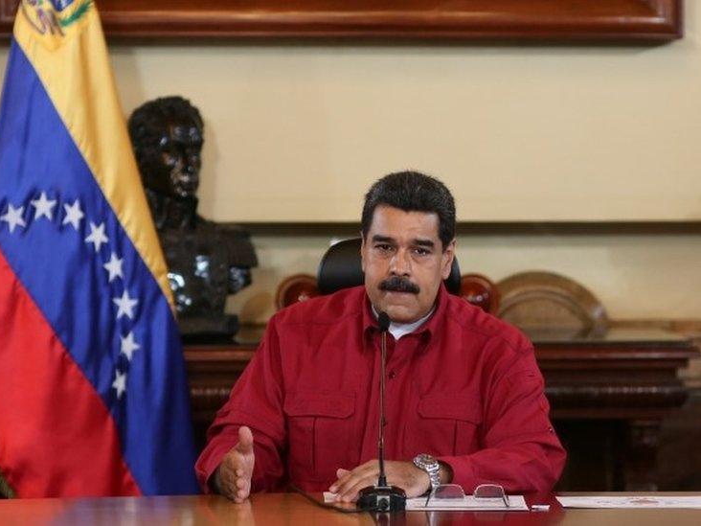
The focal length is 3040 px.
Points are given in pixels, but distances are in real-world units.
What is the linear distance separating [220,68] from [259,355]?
2.75 metres

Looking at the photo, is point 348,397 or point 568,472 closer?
point 348,397

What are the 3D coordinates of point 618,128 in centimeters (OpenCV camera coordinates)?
(83, -41, 943)

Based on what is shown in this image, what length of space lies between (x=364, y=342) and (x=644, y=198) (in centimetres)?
293

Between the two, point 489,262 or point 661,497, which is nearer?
point 661,497

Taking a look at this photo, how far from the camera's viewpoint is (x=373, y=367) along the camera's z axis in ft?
21.5

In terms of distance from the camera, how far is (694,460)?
960cm

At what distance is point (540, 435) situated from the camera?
6260 millimetres

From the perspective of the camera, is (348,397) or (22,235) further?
(22,235)

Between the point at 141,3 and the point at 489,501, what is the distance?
12.5 ft

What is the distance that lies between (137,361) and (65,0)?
3.49 feet

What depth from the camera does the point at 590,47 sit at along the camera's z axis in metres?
9.44

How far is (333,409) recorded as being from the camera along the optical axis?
648 centimetres

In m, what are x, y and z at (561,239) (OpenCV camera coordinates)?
(0.67, -0.08, 9.68)

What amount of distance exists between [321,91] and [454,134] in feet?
1.42

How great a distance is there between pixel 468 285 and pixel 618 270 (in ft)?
3.42

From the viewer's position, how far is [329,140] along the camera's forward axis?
9.36 meters

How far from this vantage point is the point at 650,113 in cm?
943

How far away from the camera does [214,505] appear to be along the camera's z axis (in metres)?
5.69

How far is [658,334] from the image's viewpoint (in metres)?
8.85

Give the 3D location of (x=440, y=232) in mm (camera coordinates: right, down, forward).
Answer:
(194, -66, 6521)
